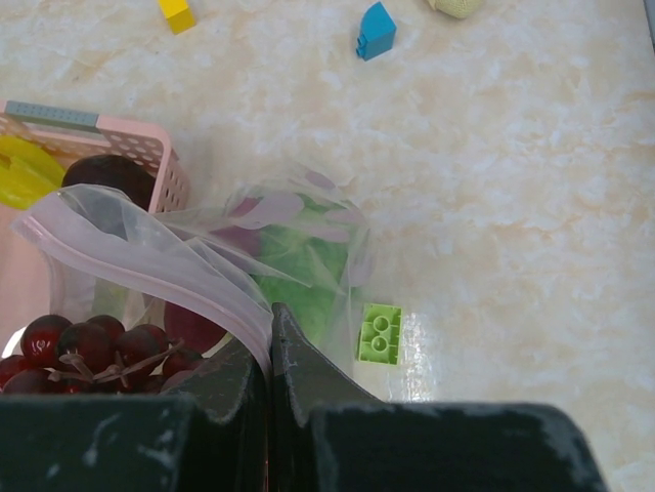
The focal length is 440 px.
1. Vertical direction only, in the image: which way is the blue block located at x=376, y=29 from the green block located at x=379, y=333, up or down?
up
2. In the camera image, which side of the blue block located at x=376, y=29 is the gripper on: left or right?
left
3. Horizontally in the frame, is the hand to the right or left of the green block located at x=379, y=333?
left
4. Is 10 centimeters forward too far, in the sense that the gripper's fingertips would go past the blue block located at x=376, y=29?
No
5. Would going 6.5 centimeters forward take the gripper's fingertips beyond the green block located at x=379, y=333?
No
